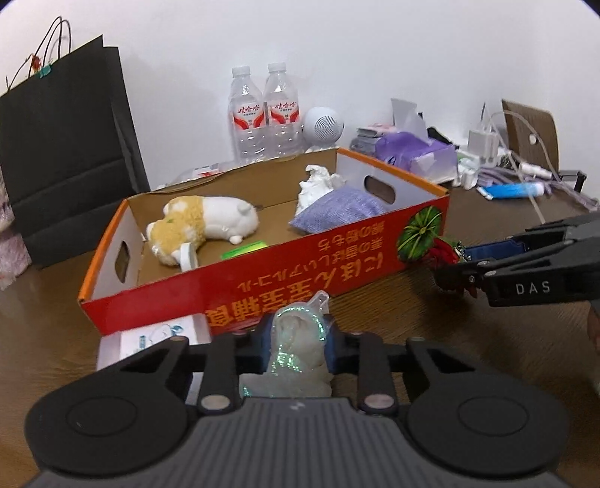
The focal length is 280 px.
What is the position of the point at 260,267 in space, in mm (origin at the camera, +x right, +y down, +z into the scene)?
(-27, 10, 193)

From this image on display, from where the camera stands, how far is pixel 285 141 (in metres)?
0.488

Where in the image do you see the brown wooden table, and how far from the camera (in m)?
[431,323], 0.205 m

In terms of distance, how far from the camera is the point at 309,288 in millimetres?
223

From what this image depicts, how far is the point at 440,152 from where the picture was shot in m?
0.390

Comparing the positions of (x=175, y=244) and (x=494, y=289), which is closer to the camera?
(x=494, y=289)

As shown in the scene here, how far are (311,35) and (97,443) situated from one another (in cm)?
63.0

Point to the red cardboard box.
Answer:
(263,285)

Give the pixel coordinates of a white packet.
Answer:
(150, 338)

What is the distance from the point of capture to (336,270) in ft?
0.738

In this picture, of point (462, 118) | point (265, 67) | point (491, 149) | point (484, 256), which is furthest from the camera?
point (462, 118)

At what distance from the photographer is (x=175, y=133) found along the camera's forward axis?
0.457 m

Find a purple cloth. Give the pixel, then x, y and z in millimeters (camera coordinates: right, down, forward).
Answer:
(338, 210), at (40, -43, 288)

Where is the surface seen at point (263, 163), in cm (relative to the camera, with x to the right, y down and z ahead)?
(-5.2, -12.7, 38.7)

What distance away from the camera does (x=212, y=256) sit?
0.317m

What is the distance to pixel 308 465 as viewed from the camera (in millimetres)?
41

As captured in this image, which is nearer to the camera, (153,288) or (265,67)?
(153,288)

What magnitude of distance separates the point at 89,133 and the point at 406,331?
0.471 metres

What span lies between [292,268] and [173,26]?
497 mm

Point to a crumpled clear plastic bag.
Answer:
(298, 349)

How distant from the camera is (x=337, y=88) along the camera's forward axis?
522 mm

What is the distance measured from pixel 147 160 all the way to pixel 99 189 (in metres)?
0.140
